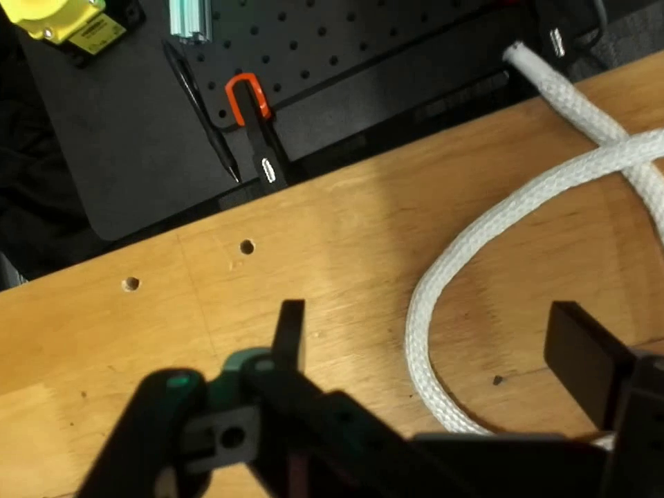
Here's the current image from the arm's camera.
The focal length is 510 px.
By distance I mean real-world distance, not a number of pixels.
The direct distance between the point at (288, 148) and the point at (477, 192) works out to 20.0 cm.
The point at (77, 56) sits 45.8 cm from the camera.
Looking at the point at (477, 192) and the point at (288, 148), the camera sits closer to the point at (477, 192).
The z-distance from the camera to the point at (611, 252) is 27.2 cm.
